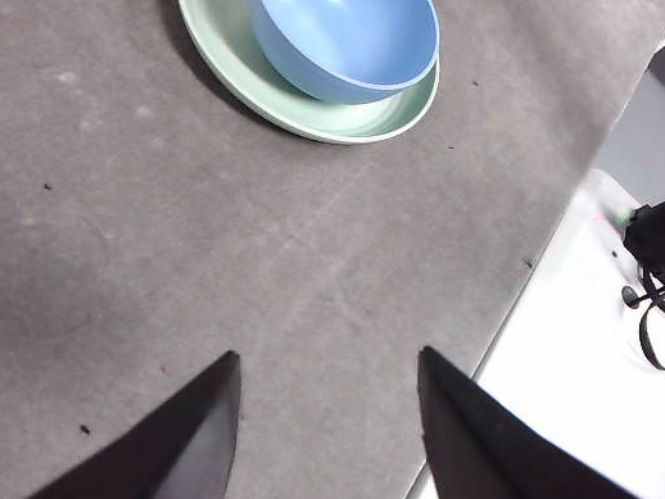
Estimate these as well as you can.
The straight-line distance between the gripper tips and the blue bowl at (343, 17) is 14.7 inches.
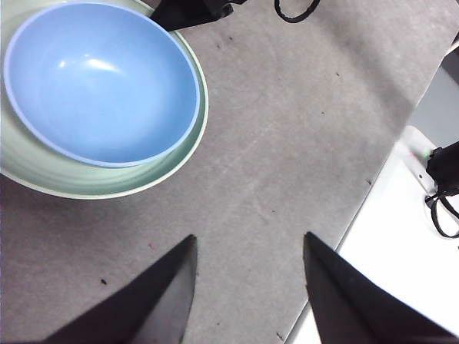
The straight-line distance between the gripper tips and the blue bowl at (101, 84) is 9.5 inches.
